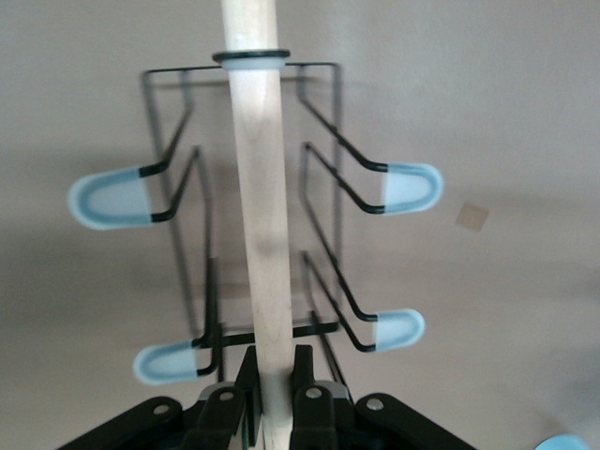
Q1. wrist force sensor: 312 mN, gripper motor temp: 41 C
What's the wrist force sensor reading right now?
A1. The wrist force sensor reads 312 mN.

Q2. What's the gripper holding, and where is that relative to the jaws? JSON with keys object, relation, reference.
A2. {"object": "pale wooden rod", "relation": "between", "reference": "black gripper jaws"}

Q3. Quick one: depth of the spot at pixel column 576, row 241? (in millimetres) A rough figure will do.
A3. 376 millimeters.

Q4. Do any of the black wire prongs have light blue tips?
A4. Yes, the black wire prongs end in light blue tips.

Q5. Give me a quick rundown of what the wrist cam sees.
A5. A pale wooden rod runs up the middle of the view, with black gripper jaws around its lower end. Behind it is a black wire frame with light blue tipped prongs, against a plain greyish surface. The image is a bit blurry.

